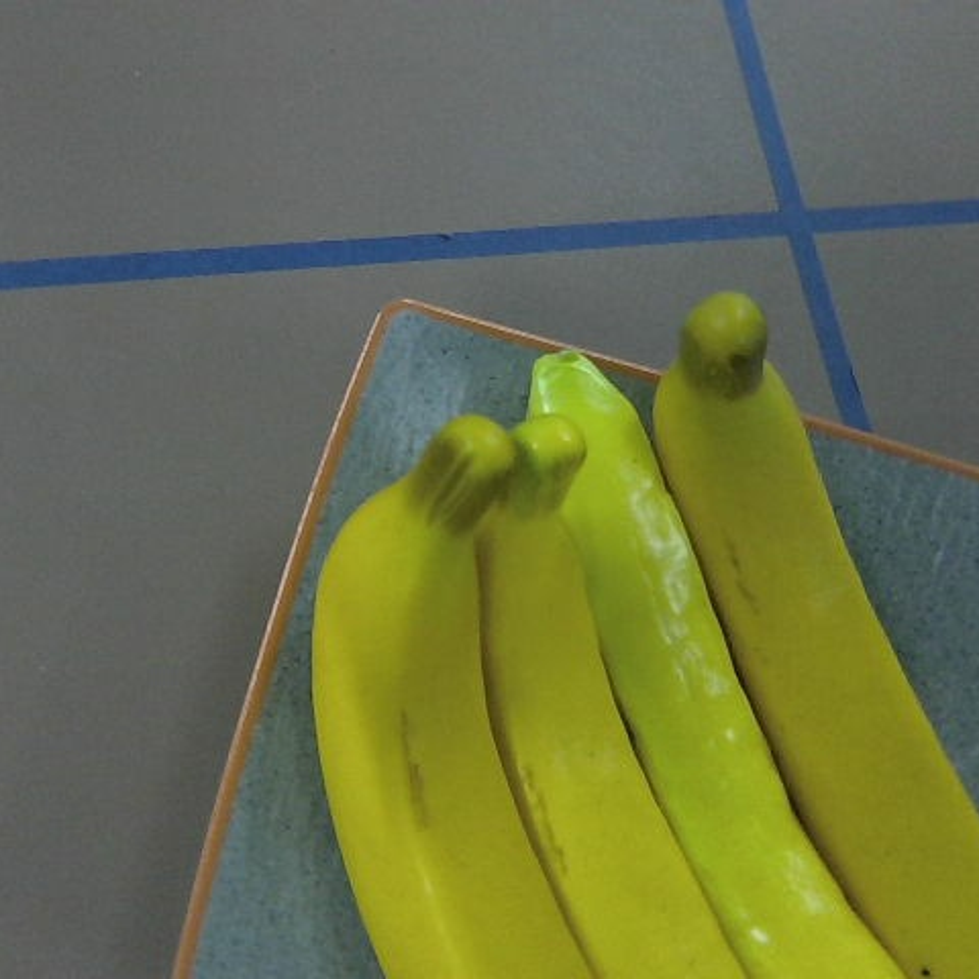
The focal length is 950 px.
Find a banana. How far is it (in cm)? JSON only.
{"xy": [890, 816], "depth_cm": 22.3}
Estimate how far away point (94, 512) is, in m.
0.292
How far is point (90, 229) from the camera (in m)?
0.318
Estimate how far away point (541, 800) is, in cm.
22.0
